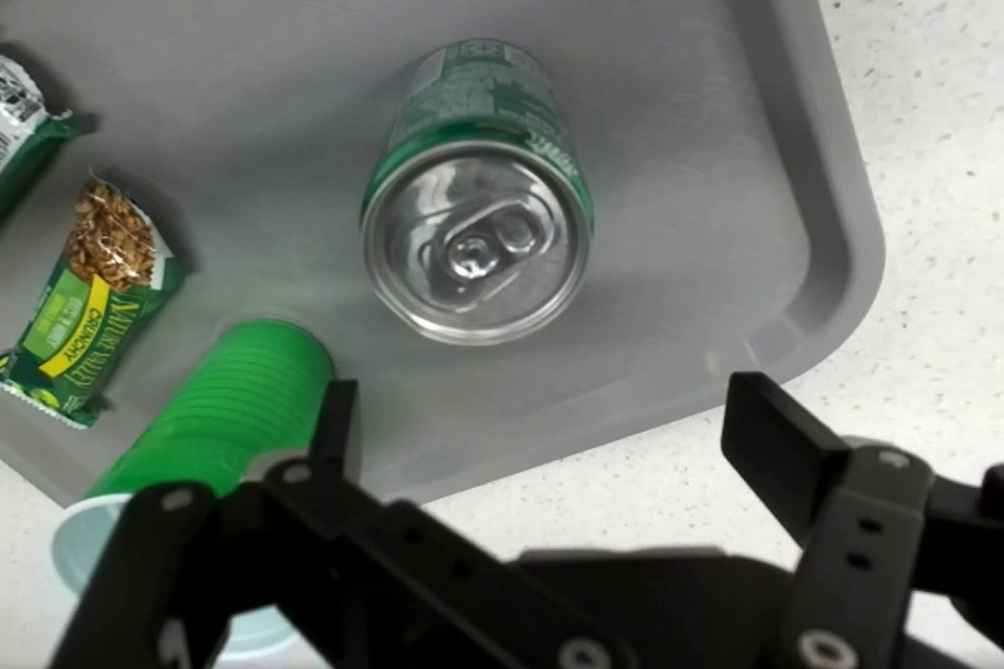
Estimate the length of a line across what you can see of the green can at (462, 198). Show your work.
Physical span ≈ 5.2 cm
Endpoints: (363, 233), (576, 159)
Span in pixels = √((576 − 363)² + (233 − 159)²) = 225 px
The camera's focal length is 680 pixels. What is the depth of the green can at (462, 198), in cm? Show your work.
Depth = focal length × physical span / span in pixels = 680 × 5.2 / 225 = 15.7 cm
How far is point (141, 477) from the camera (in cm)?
21.1
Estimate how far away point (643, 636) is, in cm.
8.0
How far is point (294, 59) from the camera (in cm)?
24.2
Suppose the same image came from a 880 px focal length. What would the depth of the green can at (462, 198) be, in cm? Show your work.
Depth = focal length × physical span / span in pixels = 880 × 5.2 / 225 = 20.3 cm
